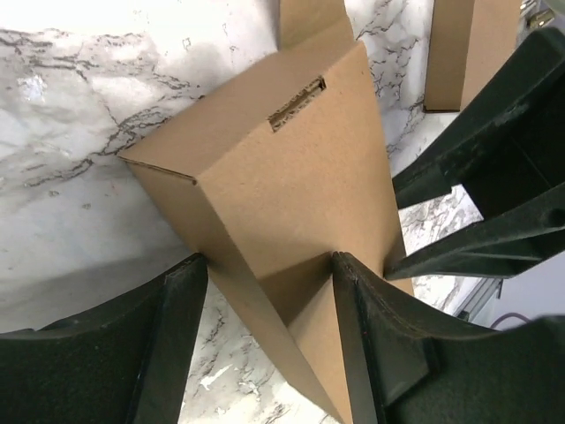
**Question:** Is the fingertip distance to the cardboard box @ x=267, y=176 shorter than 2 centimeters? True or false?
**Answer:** False.

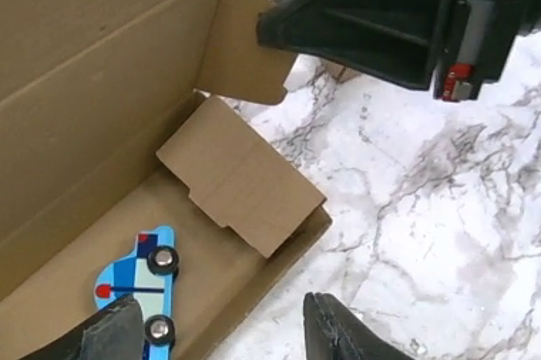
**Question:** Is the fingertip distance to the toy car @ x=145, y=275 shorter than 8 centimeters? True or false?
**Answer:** False.

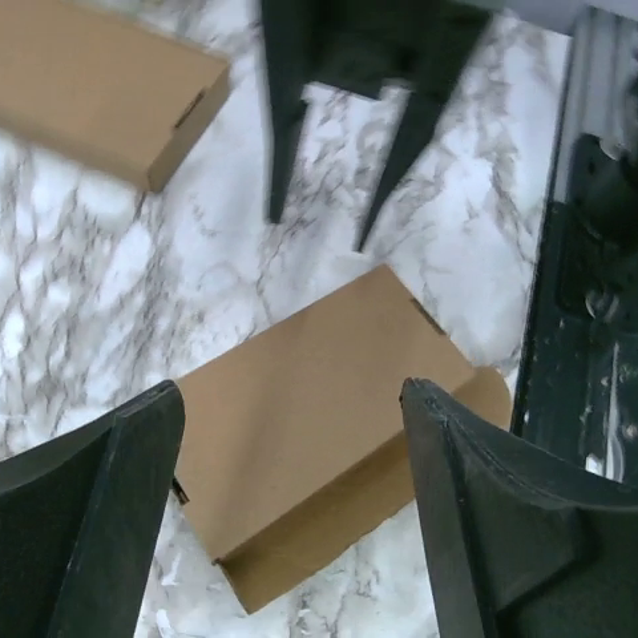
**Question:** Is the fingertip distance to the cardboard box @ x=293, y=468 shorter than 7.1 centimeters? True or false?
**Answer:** False.

